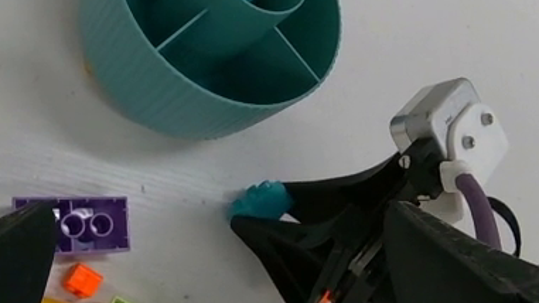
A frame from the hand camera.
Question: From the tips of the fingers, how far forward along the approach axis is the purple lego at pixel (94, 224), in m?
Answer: ~0.088 metres

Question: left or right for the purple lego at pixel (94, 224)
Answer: left

